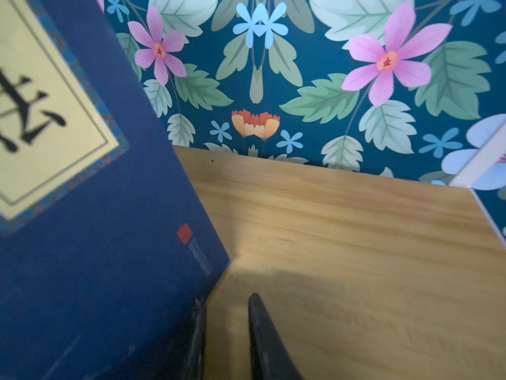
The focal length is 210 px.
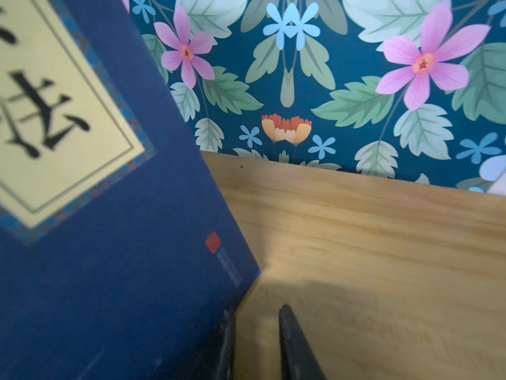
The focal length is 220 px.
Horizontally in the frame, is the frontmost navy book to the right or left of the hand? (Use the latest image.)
left
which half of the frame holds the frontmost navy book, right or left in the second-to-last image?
left
